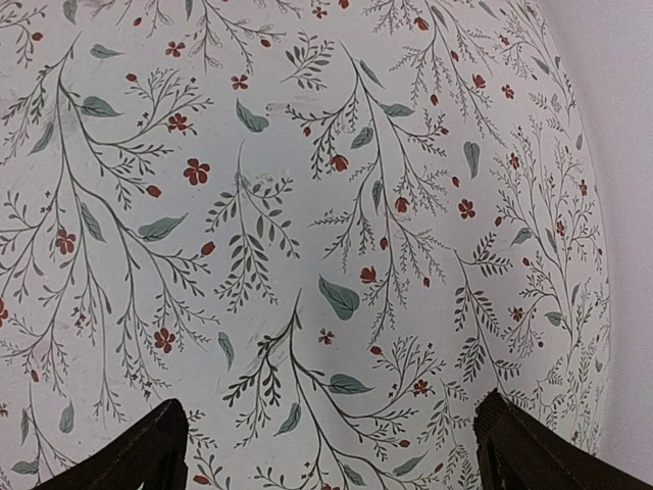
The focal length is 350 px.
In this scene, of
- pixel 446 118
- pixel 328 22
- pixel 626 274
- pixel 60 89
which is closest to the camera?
pixel 60 89

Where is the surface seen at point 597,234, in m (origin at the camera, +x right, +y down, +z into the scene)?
(0.318, -0.010, 0.325)

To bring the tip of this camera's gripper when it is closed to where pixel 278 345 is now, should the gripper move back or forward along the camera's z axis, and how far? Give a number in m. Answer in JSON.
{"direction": "forward", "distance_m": 0.117}

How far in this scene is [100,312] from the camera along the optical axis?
0.583ft

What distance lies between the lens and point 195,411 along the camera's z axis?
0.191 metres

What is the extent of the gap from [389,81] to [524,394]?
1.003 ft

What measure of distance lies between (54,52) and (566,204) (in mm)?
479

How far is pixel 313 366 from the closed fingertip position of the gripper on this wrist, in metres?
0.126

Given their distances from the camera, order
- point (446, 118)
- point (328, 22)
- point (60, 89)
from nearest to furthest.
point (60, 89)
point (328, 22)
point (446, 118)

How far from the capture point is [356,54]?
0.240m

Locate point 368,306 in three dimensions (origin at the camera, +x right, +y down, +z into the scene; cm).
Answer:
(2.7, 4.3, 23.0)

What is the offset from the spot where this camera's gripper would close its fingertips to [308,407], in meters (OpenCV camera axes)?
(-0.014, 0.057, 0.120)

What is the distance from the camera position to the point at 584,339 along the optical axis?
0.308 m

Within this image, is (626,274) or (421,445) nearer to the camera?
(421,445)

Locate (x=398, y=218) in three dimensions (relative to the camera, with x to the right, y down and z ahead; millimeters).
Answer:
(49, -17, 241)

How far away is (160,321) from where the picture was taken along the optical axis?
189 mm

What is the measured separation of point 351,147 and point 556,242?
230 millimetres

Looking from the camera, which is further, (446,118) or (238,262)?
(446,118)

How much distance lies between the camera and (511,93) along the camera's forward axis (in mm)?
291

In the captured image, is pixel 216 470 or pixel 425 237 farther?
pixel 425 237

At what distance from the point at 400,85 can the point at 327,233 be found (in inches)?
5.23

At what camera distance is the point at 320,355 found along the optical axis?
0.716 ft

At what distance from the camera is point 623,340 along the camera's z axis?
32.9 cm

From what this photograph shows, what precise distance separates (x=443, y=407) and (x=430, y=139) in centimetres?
21.1

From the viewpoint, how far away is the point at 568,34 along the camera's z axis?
0.326m

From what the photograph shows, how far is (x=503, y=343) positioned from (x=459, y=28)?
29.7cm

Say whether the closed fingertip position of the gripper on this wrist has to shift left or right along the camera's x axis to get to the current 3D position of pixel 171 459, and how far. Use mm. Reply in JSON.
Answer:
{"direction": "left", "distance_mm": 47}
